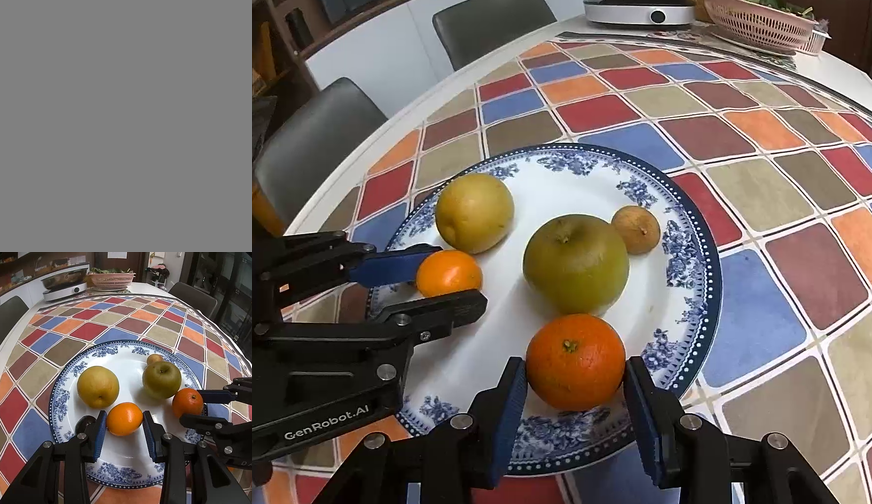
Work out which of the small brown fruit at 635,229 and the green apple at 576,265 is closer to the camera.
A: the green apple B: the small brown fruit
A
Work out which of the darker tangerine at 576,363 and the blue-and-white plate at 689,260 is closer to the camera.
A: the blue-and-white plate B: the darker tangerine
B
Work out which of pixel 590,483 and the yellow pear at 474,212 is closer to the camera.
A: the yellow pear at 474,212 B: pixel 590,483
B
Work out which of the bright orange at 450,273 and pixel 624,368 is closer to the camera.
A: pixel 624,368 B: the bright orange at 450,273
A
Work out which of pixel 471,51 and pixel 772,330 is closer to the camera.
A: pixel 772,330 B: pixel 471,51
A
Work out which of pixel 514,120 and pixel 834,274 is closer to the camera.
A: pixel 514,120 B: pixel 834,274
B
